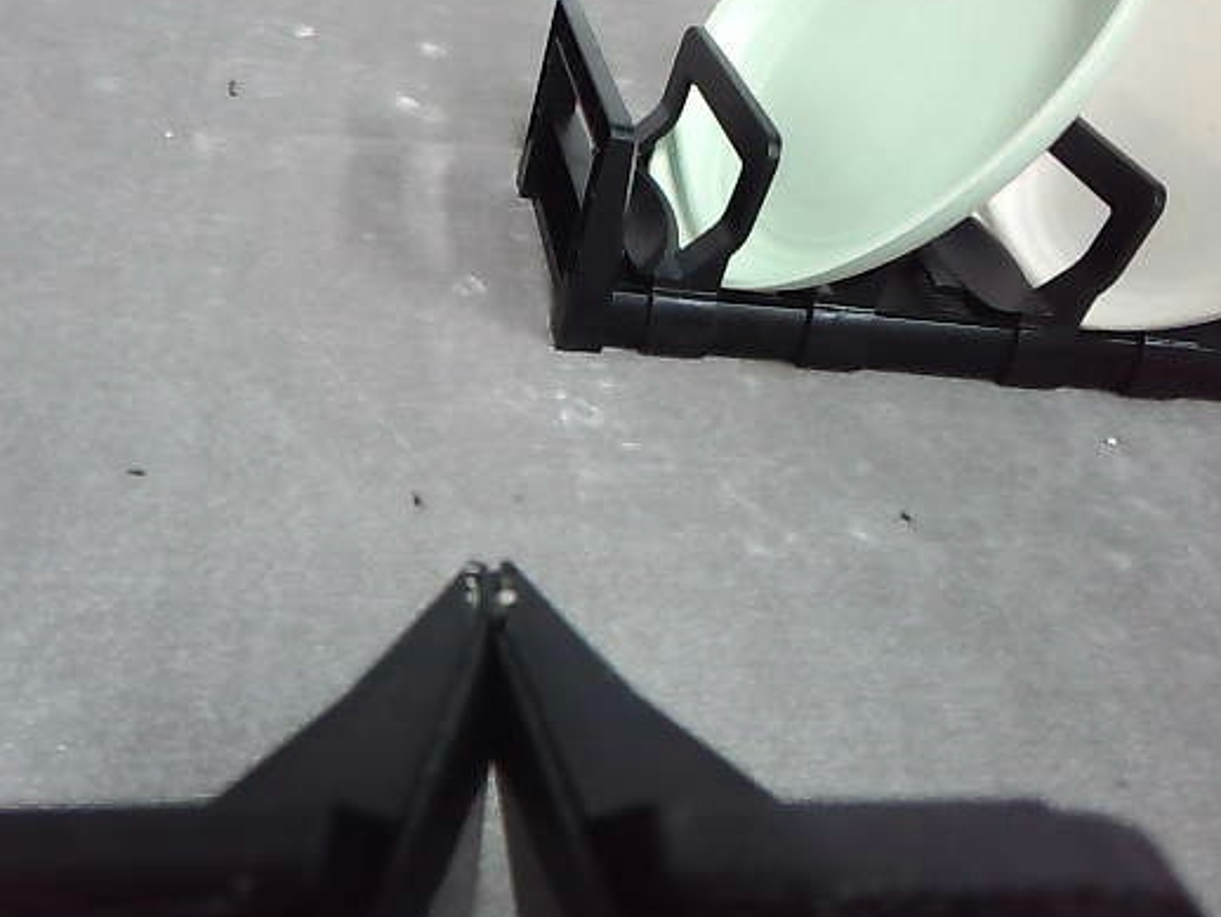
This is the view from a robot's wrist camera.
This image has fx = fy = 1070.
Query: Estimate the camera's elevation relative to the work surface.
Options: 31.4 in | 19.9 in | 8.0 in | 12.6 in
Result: 8.0 in
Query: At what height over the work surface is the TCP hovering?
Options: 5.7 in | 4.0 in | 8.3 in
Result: 4.0 in
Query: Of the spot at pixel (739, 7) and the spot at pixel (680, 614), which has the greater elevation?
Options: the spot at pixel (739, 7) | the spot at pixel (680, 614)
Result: the spot at pixel (739, 7)
